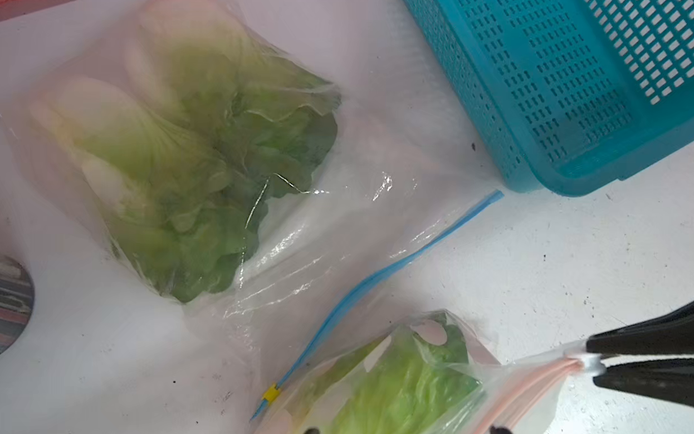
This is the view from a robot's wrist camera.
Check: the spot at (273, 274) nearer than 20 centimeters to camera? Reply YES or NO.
NO
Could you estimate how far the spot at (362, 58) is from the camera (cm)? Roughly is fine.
~41 centimeters
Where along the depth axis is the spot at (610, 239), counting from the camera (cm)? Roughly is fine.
~35 centimeters
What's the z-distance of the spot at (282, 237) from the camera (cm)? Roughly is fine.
~35 centimeters
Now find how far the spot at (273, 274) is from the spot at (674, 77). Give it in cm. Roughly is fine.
~44 centimeters
